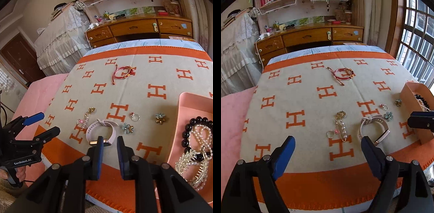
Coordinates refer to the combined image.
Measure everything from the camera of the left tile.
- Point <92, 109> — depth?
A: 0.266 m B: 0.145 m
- A
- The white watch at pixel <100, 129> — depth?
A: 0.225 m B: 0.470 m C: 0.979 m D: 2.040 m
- A
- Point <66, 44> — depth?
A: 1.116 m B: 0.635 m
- A
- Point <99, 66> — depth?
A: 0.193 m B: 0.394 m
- B
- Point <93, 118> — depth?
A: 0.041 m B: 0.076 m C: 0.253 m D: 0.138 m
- C
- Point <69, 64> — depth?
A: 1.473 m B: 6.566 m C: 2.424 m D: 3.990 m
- A
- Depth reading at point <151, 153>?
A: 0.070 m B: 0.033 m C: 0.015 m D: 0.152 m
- D
